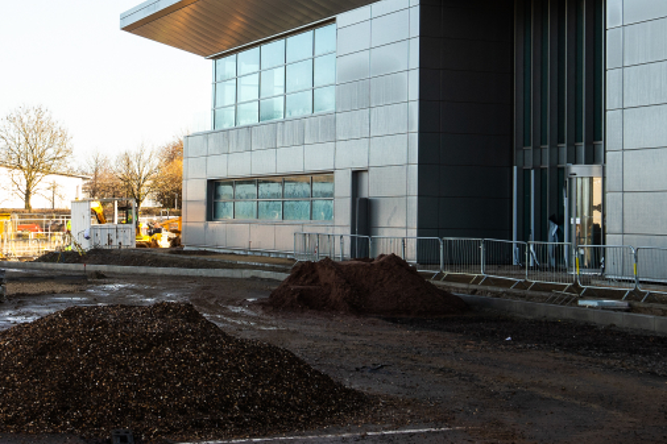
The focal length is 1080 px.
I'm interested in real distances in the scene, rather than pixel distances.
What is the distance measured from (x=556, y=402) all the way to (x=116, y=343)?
16.9ft

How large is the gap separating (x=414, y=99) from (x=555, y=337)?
1482cm

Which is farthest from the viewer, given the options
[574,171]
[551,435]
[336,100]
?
[336,100]

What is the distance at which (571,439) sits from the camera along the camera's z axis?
1075 centimetres

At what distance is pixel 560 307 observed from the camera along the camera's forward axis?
2292cm

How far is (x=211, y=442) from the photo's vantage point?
10621 mm

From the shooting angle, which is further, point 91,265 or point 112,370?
point 91,265

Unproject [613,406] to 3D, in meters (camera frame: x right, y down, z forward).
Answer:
(3.22, 2.10, 12.65)

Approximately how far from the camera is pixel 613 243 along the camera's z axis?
25620mm

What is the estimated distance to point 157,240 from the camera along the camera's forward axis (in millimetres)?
59802

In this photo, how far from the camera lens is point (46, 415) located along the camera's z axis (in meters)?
11.2

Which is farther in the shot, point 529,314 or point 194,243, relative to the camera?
point 194,243

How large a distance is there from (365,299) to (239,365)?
12.8m

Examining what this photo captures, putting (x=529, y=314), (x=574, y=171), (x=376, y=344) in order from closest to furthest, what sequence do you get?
1. (x=376, y=344)
2. (x=529, y=314)
3. (x=574, y=171)

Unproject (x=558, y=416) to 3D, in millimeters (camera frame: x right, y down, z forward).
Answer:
(2441, 2097, 11982)

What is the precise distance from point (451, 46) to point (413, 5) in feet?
5.77

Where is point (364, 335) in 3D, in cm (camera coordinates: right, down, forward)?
(58, 208, 2042)

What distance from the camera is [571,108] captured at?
31360 mm

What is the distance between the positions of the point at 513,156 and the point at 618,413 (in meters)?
22.5

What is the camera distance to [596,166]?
2841cm

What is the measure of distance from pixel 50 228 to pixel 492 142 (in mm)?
37609

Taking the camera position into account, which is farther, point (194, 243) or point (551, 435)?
point (194, 243)

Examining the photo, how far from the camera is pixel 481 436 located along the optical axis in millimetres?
10880
